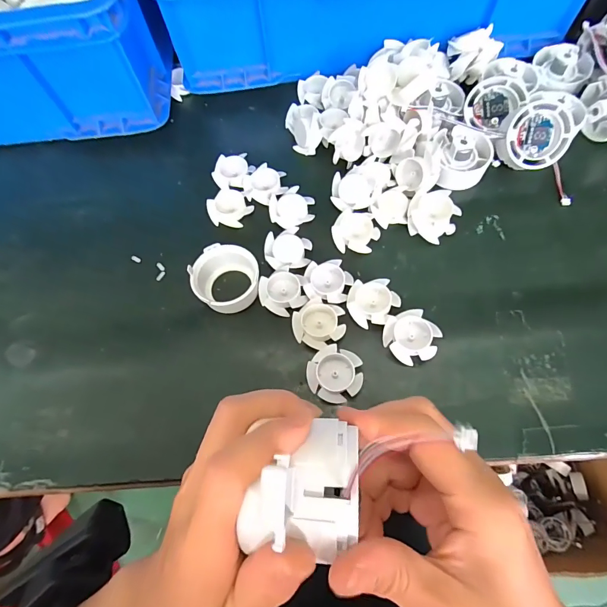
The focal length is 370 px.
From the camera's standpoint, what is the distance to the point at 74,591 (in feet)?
0.66

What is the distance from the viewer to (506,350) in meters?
0.28

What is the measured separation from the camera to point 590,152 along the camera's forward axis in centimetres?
35.6

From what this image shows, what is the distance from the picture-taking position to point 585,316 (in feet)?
0.95

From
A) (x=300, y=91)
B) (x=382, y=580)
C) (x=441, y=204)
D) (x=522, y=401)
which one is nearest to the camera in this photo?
(x=382, y=580)

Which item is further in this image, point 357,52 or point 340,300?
point 357,52

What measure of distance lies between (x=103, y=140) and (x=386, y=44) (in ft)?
1.01

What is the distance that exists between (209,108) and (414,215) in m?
0.26

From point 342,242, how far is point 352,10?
233 millimetres

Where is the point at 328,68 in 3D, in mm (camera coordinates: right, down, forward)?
(26, -252, 397)

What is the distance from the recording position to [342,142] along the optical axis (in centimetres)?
34.4

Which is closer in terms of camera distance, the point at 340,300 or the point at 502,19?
the point at 340,300

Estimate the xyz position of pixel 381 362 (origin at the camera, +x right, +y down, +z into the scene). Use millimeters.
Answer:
(60, 46, 286)

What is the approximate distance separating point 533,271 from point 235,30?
0.35 metres

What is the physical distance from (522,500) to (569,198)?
0.67 metres

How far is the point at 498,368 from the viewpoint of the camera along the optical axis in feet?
0.91

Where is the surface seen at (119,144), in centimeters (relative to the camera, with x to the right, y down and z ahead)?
(-19.3, -16.7, 38.8)

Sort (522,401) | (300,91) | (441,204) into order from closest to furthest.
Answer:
(522,401) → (441,204) → (300,91)

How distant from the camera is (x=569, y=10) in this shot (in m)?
0.36

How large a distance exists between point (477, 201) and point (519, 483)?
66.9 centimetres

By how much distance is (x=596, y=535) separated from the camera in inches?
29.03

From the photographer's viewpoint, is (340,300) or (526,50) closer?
(340,300)

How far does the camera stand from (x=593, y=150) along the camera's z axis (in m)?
0.35
